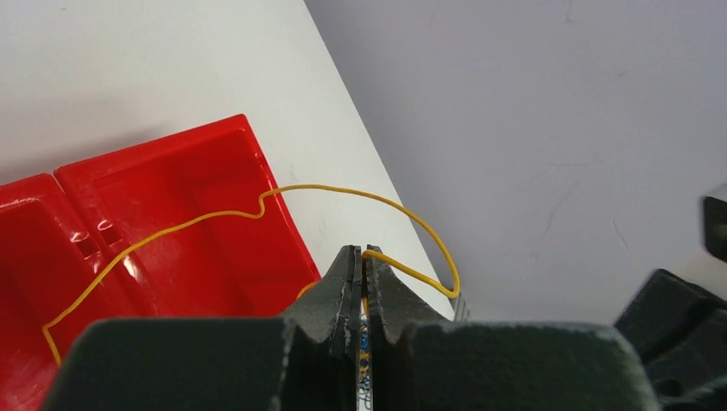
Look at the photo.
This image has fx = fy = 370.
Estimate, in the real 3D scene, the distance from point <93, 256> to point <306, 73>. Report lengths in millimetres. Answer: It comes to 370 millimetres.
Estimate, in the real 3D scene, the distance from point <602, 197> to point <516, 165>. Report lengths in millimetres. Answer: It comes to 133 millimetres.
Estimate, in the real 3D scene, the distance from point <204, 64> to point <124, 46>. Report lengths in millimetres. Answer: It comes to 70 millimetres.
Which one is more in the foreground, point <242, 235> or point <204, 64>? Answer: Point <242, 235> is nearer.
